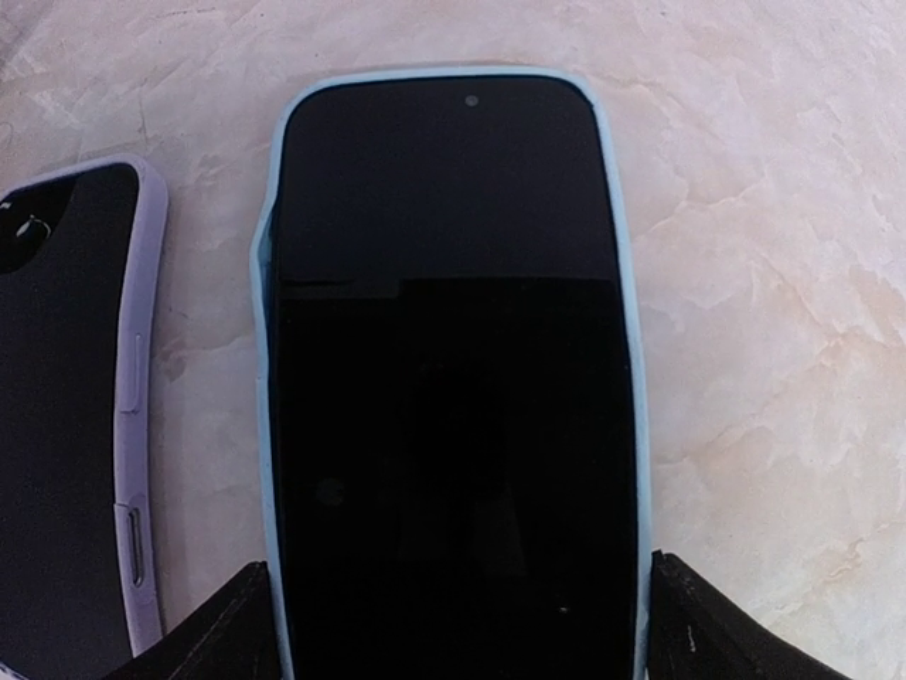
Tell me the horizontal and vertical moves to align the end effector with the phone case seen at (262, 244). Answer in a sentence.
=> The offset is 4.1 cm to the left and 6.2 cm up.
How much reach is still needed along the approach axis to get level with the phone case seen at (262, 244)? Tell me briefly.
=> Around 3.5 cm forward.
